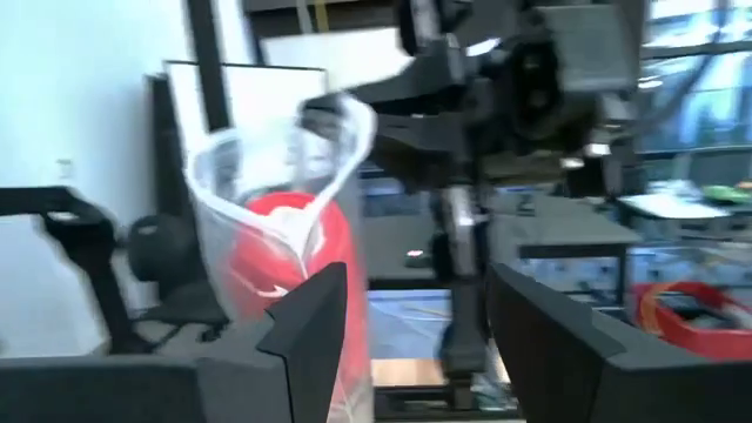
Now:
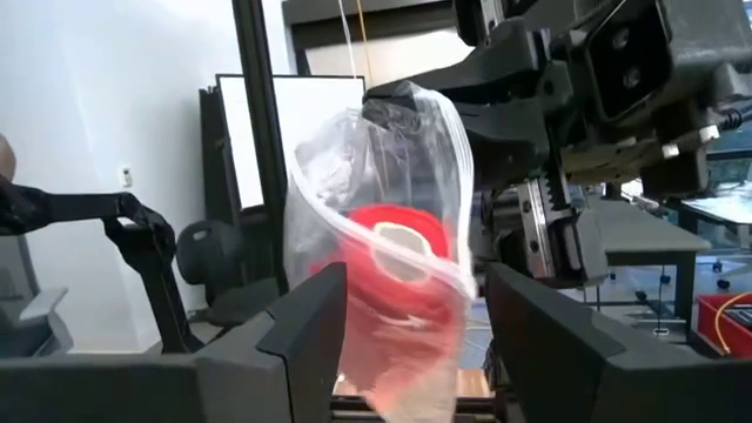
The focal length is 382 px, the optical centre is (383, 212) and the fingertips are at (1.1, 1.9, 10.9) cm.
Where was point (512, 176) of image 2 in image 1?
[440, 182]
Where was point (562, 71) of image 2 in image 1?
[484, 87]
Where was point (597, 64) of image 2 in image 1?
[516, 82]
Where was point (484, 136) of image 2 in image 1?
[412, 147]
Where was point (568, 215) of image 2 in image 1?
[487, 219]
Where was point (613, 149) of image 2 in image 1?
[530, 159]
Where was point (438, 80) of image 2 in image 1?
[375, 92]
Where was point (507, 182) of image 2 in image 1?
[435, 187]
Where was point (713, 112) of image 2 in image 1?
[597, 132]
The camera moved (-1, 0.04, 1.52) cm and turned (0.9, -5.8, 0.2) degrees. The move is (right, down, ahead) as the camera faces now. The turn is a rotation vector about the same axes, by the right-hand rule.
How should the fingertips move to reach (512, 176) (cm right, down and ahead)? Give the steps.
Match in image 1: (440, 182)
Lens distortion: small
Without the rotation = (440, 182) rotated by (-0.9, 5.8, -0.2) degrees = (480, 187)
Shift in x = 480 - 512 = -32 px
Pixels from centre = 480 - 383 = 97 px
Depth = (focal length × move right - pixels from centre × move ahead) / shift = (382 × (-1) - 97 × 1.52) / (-32) = (-382 - 147.44) / (-32) = -529.44 / (-32) = 16.5 cm
Right of the camera = (x - centre x) × depth / focal length = (512 - 383) × 16.5 / 382 = 5.6 cm
Down from the camera = (y - centre y) × depth / focal length = (176 - 212) × 16.5 / 382 = -1.6 cm
Offset = (right, down, depth) - fingertips = (5.6, -1.6, 16.5) - (1.1, 1.9, 10.9) = (4.5, -3.5, 5.6) cm
Between the fingers? no
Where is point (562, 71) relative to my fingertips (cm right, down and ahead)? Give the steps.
Match in image 1: (484, 87)
Lens distortion: small
Without the rotation = (484, 87) rotated by (-0.9, 5.8, -0.2) degrees = (526, 89)
Shift in x = 526 - 562 = -36 px
Pixels from centre = 526 - 383 = 143 px
Depth = (focal length × move right - pixels from centre × move ahead) / shift = (382 × (-1) - 143 × 1.52) / (-36) = (-382 - 217.36) / (-36) = -599.36 / (-36) = 16.6 cm
Right of the camera = (x - centre x) × depth / focal length = (562 - 383) × 16.6 / 382 = 7.8 cm
Down from the camera = (y - centre y) × depth / focal length = (71 - 212) × 16.6 / 382 = -6.1 cm
Offset = (right, down, depth) - fingertips = (7.8, -6.1, 16.6) - (1.1, 1.9, 10.9) = (6.7, -8.0, 5.7) cm
Between the fingers? no
